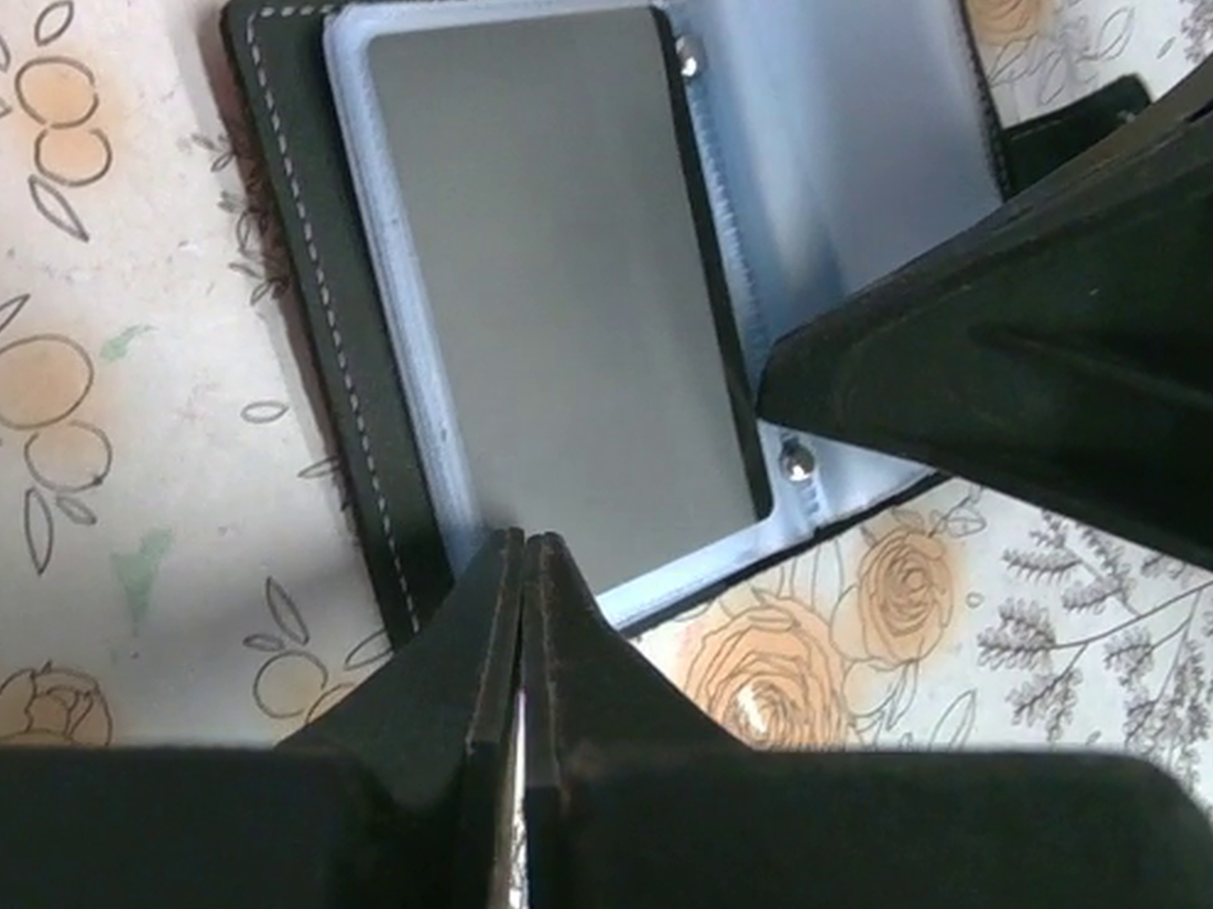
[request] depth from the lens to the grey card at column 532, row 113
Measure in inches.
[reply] 6.1 in
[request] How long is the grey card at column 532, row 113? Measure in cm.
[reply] 8.5 cm
